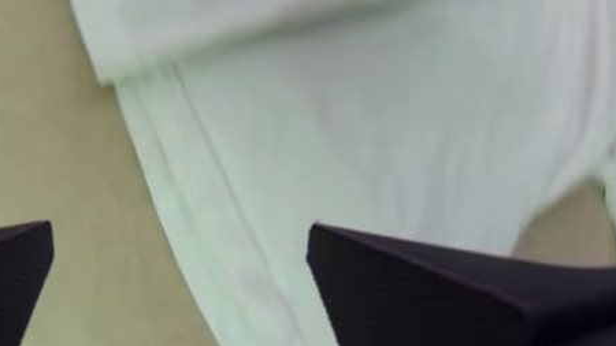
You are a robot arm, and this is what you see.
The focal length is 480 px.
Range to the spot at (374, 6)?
The depth is 0.275 m.
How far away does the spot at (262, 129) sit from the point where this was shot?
Its depth is about 0.234 m.
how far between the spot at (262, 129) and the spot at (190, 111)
Close to 0.037 m.
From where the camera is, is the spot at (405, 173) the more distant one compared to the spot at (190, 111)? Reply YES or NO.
YES
